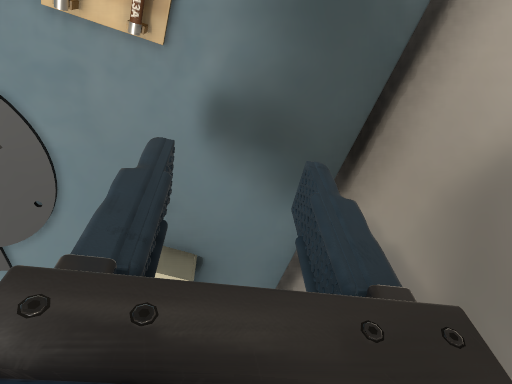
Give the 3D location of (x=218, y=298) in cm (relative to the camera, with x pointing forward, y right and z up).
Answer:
(6.4, -0.7, -2.1)

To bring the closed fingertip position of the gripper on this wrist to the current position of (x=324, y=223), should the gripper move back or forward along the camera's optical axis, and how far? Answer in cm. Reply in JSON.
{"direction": "back", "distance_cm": 4.1}

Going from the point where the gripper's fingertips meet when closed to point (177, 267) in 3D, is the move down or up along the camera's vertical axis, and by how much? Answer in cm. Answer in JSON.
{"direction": "down", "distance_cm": 6.7}

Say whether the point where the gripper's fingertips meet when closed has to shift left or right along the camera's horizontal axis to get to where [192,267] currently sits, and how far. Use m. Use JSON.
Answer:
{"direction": "left", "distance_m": 0.043}

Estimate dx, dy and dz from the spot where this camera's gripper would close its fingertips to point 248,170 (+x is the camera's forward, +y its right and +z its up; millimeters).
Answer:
(88, 3, 9)

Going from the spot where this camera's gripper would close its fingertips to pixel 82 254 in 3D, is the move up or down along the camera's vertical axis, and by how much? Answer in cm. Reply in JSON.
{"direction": "down", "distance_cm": 2.2}

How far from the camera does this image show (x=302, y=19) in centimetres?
18.9

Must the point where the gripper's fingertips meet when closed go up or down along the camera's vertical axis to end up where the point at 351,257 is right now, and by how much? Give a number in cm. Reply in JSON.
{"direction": "down", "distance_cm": 2.6}

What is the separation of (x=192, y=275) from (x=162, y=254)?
30 millimetres

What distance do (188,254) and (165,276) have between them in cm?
3.1

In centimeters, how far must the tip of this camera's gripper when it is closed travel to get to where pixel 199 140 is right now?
8.4

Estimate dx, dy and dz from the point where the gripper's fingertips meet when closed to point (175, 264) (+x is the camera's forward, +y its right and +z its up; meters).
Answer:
(0.112, -0.056, -0.065)

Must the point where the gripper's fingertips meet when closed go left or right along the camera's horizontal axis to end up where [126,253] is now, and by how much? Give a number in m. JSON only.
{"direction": "left", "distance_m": 0.024}

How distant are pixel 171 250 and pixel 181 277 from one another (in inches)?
1.12

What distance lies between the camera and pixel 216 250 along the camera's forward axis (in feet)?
0.925

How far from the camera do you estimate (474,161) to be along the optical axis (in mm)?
151

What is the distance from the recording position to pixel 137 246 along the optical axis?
0.280 feet

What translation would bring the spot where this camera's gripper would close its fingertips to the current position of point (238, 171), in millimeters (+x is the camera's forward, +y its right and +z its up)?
(88, -4, 8)

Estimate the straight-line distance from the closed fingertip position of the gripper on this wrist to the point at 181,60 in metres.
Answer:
0.091

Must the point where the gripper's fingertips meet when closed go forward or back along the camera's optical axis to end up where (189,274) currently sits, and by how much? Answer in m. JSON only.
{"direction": "forward", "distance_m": 0.109}
